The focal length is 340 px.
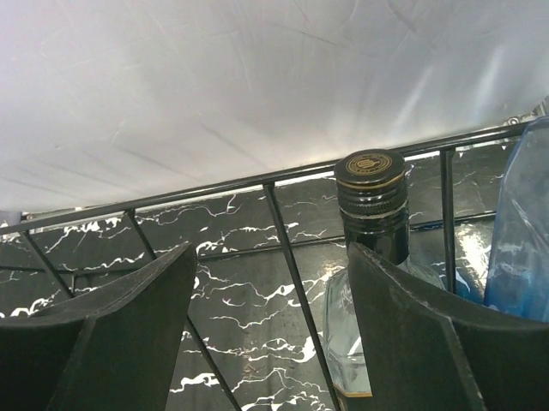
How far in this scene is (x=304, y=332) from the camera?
346 millimetres

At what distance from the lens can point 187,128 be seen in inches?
11.36

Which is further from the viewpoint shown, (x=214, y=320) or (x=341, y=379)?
(x=214, y=320)

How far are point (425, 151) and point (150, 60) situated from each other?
163mm

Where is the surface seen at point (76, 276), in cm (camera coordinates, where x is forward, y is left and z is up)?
(45.1, 26.8, -9.2)

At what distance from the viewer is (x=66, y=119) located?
0.841ft

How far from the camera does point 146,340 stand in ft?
0.307

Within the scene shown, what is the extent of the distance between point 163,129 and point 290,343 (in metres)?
0.243

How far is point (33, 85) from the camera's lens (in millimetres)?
215

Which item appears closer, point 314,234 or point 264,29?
point 264,29

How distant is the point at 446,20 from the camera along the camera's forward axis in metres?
0.194

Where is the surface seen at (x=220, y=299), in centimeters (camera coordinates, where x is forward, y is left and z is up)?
(38.2, 6.2, -10.3)

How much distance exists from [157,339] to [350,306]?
0.096m

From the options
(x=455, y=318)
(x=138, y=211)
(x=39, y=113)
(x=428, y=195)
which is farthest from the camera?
(x=138, y=211)

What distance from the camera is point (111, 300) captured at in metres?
0.083

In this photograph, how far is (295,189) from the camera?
0.384m

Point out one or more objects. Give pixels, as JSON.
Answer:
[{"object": "clear wine bottle", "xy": [371, 210]}, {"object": "blue bottle", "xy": [523, 232]}, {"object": "rack bar", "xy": [287, 241]}]

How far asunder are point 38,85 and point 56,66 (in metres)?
0.028
